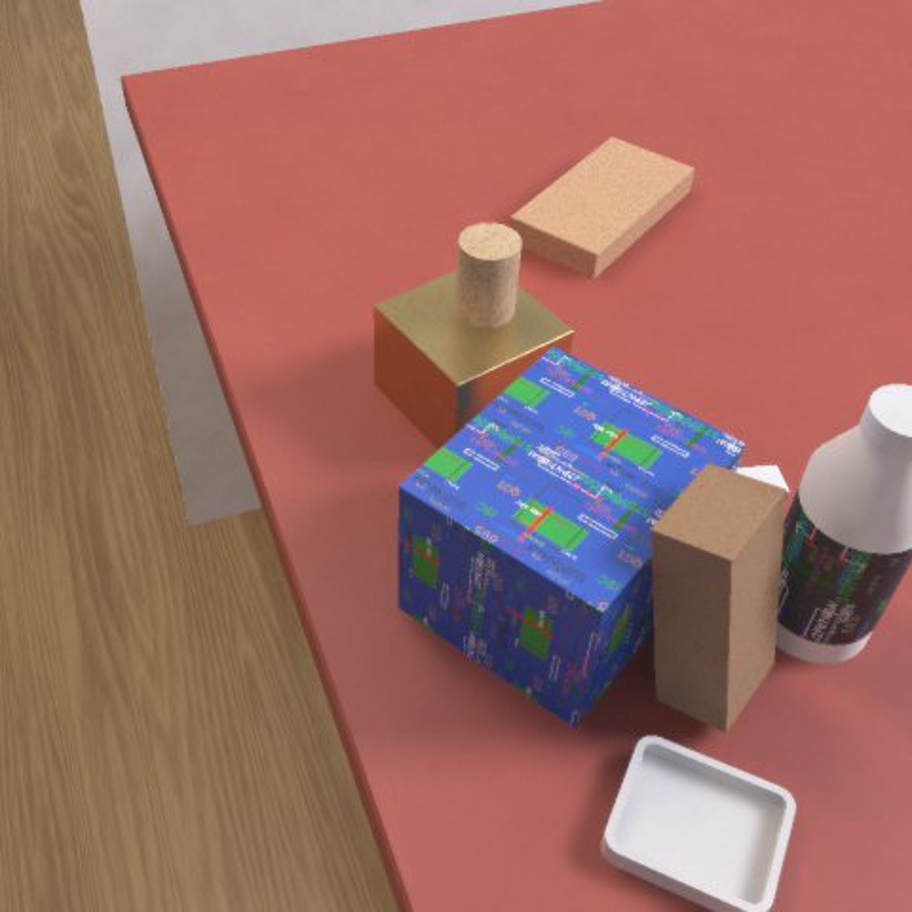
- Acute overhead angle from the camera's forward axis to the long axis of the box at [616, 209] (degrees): 34
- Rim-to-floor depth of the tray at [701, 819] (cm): 0.8
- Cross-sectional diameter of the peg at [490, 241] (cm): 3.3
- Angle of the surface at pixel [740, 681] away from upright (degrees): 13
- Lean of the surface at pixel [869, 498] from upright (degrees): 27
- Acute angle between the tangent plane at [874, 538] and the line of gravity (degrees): 1
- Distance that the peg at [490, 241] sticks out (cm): 4.5
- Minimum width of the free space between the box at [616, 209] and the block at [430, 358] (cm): 9.3
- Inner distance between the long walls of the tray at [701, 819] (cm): 5.0
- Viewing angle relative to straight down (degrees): 44
